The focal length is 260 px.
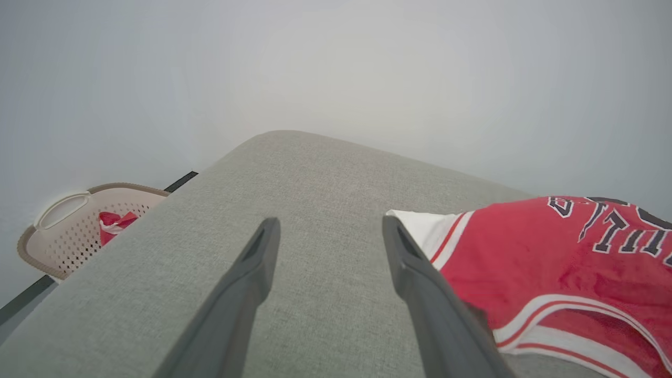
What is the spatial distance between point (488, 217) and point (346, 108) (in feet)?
1.442

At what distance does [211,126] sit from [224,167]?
0.452 meters

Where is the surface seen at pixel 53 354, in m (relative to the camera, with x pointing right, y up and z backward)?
(-0.193, -0.119, -0.162)

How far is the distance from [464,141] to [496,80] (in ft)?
0.452

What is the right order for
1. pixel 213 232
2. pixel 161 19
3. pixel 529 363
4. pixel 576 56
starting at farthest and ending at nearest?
1. pixel 161 19
2. pixel 576 56
3. pixel 213 232
4. pixel 529 363

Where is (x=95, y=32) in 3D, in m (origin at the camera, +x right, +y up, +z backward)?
(-0.491, 0.307, -0.503)

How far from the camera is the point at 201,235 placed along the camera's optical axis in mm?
255

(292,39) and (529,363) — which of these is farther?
(292,39)

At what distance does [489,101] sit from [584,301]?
42.6cm

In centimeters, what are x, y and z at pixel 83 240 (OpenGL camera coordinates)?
(-54.7, -13.0, -53.9)

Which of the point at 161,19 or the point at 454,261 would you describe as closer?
the point at 454,261

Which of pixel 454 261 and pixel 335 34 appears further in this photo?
pixel 335 34

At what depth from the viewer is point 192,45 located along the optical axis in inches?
24.66

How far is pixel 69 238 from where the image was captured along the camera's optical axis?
1.664ft

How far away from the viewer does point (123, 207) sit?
0.620 metres

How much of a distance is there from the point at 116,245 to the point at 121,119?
52.6 cm

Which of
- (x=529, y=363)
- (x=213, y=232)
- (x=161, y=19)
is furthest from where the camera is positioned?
(x=161, y=19)

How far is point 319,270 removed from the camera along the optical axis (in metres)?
0.235

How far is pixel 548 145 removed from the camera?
54.3 centimetres

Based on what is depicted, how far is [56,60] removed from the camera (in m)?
0.461

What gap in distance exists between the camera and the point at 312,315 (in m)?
0.205

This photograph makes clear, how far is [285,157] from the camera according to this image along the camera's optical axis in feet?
1.309

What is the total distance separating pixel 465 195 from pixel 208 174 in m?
0.359
